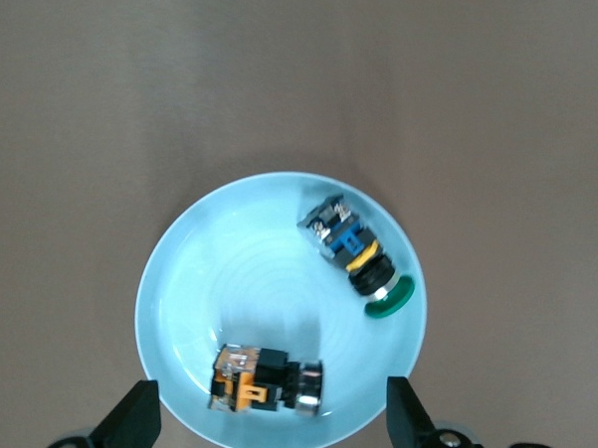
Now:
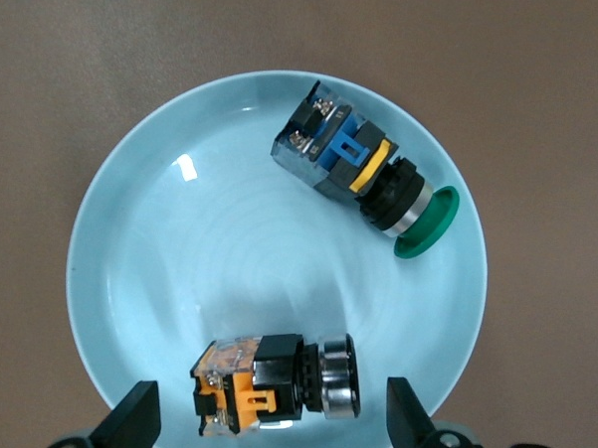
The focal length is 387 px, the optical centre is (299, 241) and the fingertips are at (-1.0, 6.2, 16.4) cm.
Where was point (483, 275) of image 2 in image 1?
[419, 338]
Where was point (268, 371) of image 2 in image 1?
[264, 374]
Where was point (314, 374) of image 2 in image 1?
[294, 383]
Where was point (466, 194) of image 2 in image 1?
[420, 283]
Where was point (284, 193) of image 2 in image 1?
[298, 252]
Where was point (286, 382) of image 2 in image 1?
[275, 385]
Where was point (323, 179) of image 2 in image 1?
[330, 257]
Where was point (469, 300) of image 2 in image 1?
[406, 353]
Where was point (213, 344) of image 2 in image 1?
[225, 346]
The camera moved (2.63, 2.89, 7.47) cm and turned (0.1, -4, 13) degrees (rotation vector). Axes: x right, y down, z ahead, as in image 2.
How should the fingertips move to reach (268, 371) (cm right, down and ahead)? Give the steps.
Same point in image 1: (264, 374)
Lens distortion: small
Without the rotation = (264, 374) rotated by (-0.1, 4, -13) degrees = (322, 376)
Parallax in x = 322 − 268 = 54 px
Pixels from centre = 322 − 299 = 23 px
Depth = (focal length × move right − pixels from centre × move ahead) / parallax = (387 × 2.63 − 23 × 7.47) / 54 = (1017.81 − 171.81) / 54 = 846 / 54 = 15.7 cm
Right of the camera = (x − centre x) × depth / focal length = (268 − 299) × 15.7 / 387 = -1.3 cm
Down from the camera = (y − centre y) × depth / focal length = (371 − 241) × 15.7 / 387 = 5.3 cm
From the fingertips = (right, down, depth) − fingertips = (-1.3, 5.3, 15.7) − (-1.0, 6.2, 16.4) = (-0.3, -0.9, -0.7) cm
Between the fingers? maybe
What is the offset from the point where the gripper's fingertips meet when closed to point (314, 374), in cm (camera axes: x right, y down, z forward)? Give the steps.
Same point in image 1: (294, 383)
Lens distortion: small
Without the rotation = (294, 383) rotated by (-0.1, 4, -13) degrees = (353, 379)
Parallax in x = 353 − 314 = 39 px
Pixels from centre = 353 − 299 = 54 px
Depth = (focal length × move right − pixels from centre × move ahead) / parallax = (387 × 2.63 − 54 × 7.47) / 39 = (1017.81 − 403.38) / 39 = 614.43 / 39 = 15.8 cm
Right of the camera = (x − centre x) × depth / focal length = (314 − 299) × 15.8 / 387 = 0.6 cm
Down from the camera = (y − centre y) × depth / focal length = (374 − 241) × 15.8 / 387 = 5.4 cm
From the fingertips = (right, down, depth) − fingertips = (0.6, 5.4, 15.8) − (-1.0, 6.2, 16.4) = (1.6, -0.8, -0.6) cm
Between the fingers? yes
